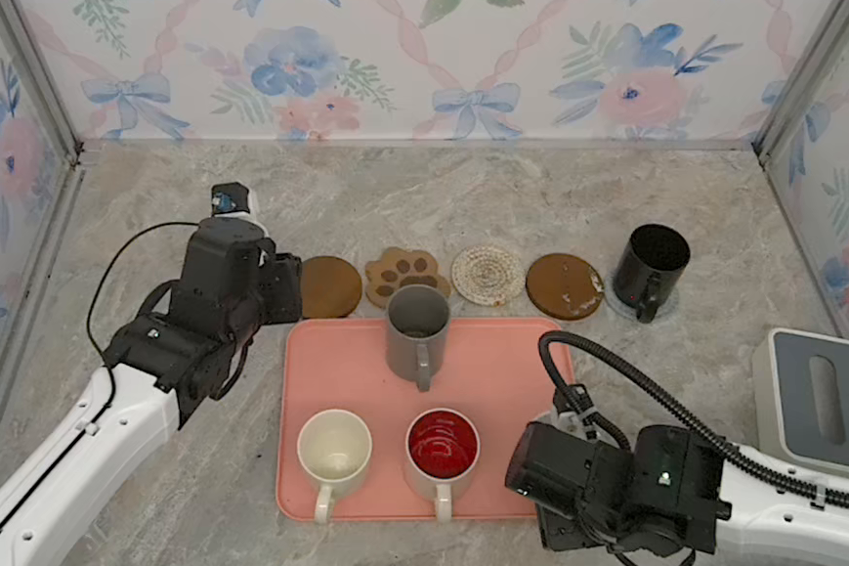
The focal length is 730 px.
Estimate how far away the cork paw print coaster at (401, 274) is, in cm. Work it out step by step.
Physical span ≈ 10.8 cm
Opposite edges: (365, 282), (437, 265)
Span in pixels = √((437 - 365)² + (282 - 265)²) = 74 px
Distance = focal length × physical span / span in pixels = 730 × 10.8 / 74 = 106.5 cm
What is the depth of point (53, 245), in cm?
112.7
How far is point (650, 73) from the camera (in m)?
1.157
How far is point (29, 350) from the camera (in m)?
1.006
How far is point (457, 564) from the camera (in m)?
0.820
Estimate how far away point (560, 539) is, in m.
0.674
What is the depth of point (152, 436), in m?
0.531
